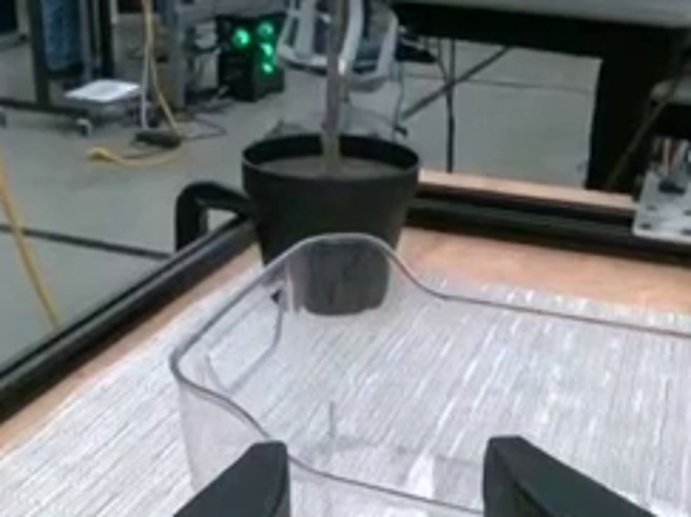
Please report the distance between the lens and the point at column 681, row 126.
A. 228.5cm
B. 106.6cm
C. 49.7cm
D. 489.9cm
B
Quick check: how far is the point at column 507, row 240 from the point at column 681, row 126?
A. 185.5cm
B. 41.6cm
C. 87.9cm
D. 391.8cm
B
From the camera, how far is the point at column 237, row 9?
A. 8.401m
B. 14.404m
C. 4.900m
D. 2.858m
C
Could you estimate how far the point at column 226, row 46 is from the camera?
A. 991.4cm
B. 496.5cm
B
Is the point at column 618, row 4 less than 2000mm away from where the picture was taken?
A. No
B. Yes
B
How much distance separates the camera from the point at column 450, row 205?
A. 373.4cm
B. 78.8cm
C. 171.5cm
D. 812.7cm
B
